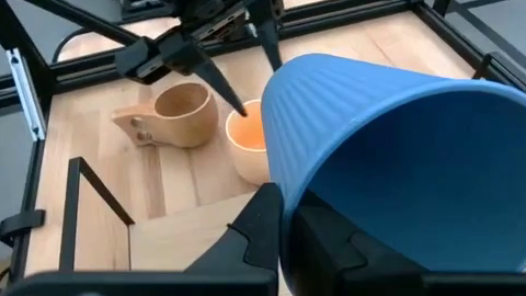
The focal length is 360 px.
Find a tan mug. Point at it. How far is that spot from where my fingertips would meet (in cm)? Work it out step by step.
Where the fingertips would meet: pixel (281, 196), depth ≈ 10.9 cm
Tan mug: pixel (172, 120), depth ≈ 48.8 cm
Ahead = object depth - fingertip depth = 48.8 - 10.9 = 37.9 cm
Right of the fingertips ≈ -11.2 cm
Down from the fingertips ≈ -4.1 cm
Straight-line distance = √(ahead² + right² + down²) = √(37.9² + (-11.2)² + (-4.1)²) = 39.7 cm
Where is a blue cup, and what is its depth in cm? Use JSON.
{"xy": [431, 155], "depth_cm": 14.0}
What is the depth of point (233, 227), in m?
0.074
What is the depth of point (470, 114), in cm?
11.7
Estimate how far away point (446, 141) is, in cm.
13.2
